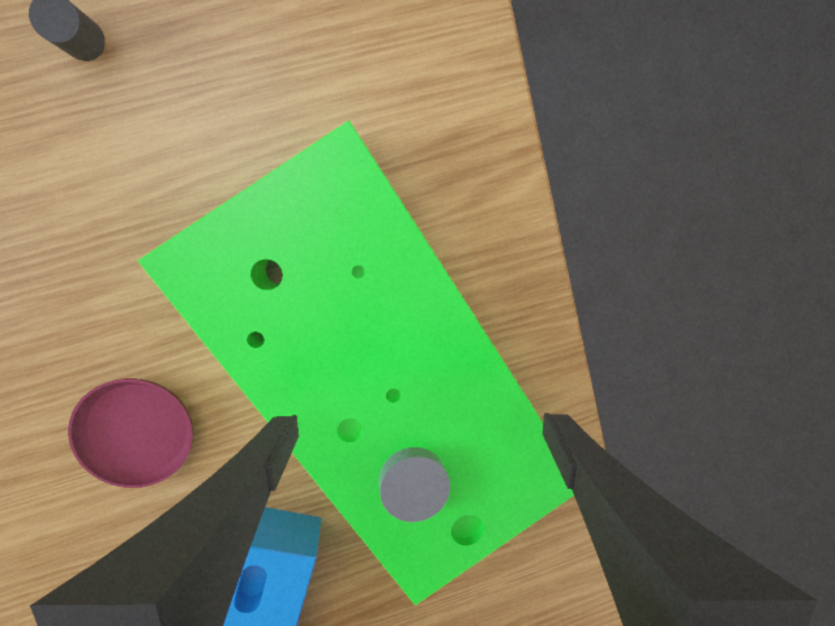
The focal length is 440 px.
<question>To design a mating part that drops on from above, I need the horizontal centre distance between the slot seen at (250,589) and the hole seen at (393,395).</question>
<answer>10.4 cm.</answer>
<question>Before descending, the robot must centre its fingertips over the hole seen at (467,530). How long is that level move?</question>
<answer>7.0 cm.</answer>
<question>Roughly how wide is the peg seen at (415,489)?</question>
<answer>2.9 cm.</answer>
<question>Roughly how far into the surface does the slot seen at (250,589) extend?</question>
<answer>1.0 cm.</answer>
